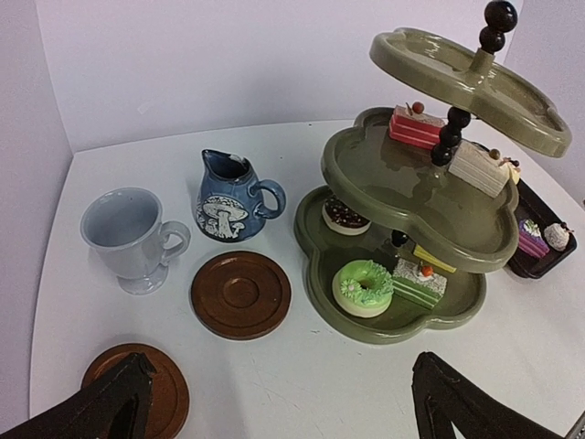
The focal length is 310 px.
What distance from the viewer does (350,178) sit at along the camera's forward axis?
0.269 metres

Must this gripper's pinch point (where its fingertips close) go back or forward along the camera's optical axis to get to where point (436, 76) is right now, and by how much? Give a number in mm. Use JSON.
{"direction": "forward", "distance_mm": 79}

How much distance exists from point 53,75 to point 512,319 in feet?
2.668

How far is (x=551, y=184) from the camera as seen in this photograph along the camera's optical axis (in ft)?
1.948

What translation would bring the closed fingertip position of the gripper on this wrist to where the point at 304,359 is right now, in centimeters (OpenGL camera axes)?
(2.2, -9.3, -19.5)

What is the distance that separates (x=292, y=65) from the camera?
557mm

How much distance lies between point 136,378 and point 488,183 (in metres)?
0.348

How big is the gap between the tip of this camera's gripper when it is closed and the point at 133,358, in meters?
0.049

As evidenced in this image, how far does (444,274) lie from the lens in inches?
13.18

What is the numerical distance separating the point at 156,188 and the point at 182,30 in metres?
0.273

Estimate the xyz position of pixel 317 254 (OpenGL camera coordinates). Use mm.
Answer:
(42, -49, -368)

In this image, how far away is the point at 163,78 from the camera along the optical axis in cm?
49.4

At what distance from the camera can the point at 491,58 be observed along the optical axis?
19.9cm

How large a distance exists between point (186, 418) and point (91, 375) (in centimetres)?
10.2

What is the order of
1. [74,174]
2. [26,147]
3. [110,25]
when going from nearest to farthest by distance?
[26,147] < [110,25] < [74,174]

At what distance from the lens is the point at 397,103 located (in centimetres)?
69.6

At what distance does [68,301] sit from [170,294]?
13.2 cm

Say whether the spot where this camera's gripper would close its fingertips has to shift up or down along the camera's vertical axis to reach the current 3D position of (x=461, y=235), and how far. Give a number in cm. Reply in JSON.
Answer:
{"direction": "up", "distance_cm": 3.4}

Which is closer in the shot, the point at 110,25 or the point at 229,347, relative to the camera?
the point at 229,347

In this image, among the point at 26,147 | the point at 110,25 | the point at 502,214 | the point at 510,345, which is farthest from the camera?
the point at 110,25

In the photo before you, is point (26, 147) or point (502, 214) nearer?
point (502, 214)

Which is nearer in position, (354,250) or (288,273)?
(288,273)

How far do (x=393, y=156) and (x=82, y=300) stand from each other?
0.388 m

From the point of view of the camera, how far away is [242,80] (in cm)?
54.9

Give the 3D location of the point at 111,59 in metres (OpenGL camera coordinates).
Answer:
(-0.294, 0.265, -0.434)

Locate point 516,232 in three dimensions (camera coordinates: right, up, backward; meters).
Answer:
(0.226, -0.018, -0.242)

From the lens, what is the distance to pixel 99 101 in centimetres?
47.6
